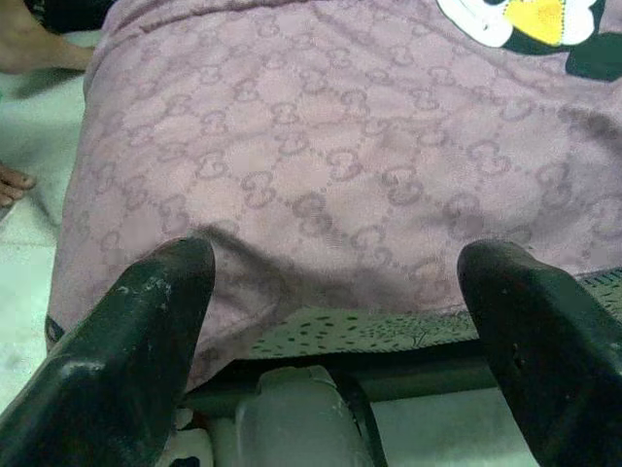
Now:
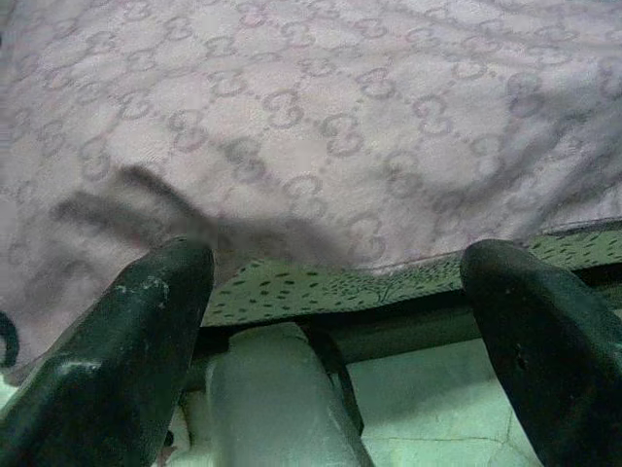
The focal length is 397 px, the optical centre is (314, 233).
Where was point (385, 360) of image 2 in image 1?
[414, 403]
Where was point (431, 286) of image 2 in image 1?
[467, 333]
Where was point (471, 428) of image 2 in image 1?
out of view
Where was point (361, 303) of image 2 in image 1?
[395, 345]
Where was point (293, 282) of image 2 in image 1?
[332, 325]
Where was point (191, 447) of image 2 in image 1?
out of view
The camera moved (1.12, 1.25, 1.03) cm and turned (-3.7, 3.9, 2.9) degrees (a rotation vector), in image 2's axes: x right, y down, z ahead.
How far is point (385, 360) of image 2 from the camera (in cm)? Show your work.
Match in image 1: (414, 403)
Lens distortion: small
With the camera's turn undone = (414, 403) rotated by (3.7, -3.9, -2.9) degrees = (391, 367)
Parallax in y = 367 - 360 = 7 px, too small to triangulate
Estimated depth ~ 54.9 cm
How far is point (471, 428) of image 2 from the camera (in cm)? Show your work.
Match in image 1: out of view, so can't triangulate
Estimated depth ~ 51.2 cm
